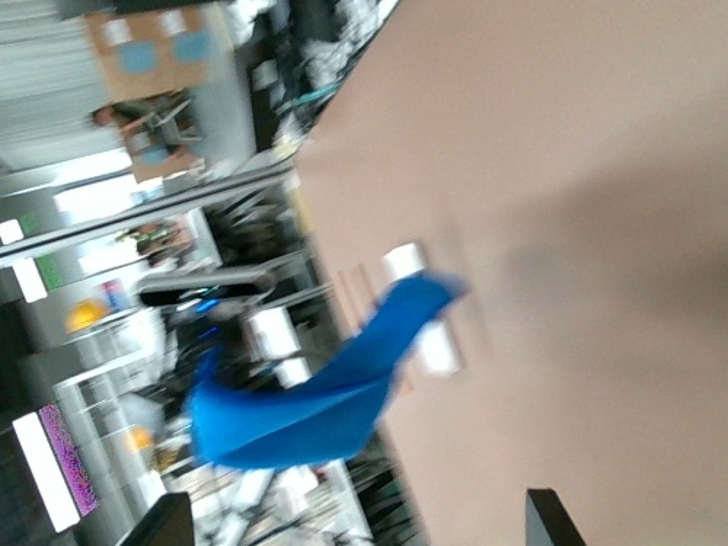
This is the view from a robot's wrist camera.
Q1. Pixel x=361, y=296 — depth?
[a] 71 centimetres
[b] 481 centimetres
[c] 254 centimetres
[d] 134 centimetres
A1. [d]

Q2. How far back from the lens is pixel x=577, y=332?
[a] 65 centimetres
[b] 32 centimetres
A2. [a]

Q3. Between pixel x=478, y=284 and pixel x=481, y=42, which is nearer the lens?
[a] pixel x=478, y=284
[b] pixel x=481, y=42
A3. [b]

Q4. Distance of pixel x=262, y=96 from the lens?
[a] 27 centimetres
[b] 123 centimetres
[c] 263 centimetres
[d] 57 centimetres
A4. [b]

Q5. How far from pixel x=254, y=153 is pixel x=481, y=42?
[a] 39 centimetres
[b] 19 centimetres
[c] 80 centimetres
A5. [c]

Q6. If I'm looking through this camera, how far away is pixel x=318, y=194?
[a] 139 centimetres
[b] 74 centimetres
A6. [a]

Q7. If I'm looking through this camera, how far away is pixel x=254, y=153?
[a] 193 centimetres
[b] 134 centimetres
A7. [b]

